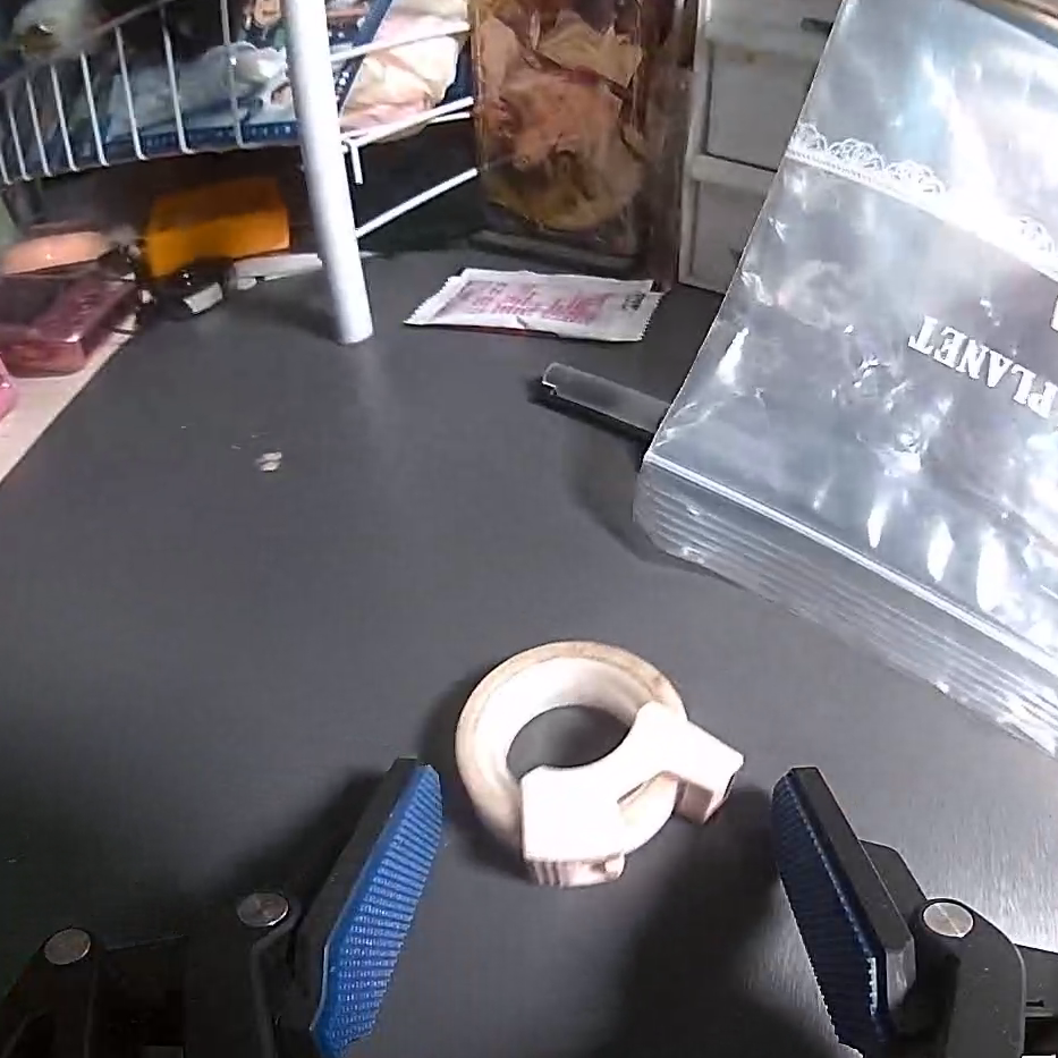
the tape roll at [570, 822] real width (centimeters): 4.2
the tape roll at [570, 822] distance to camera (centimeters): 10.9
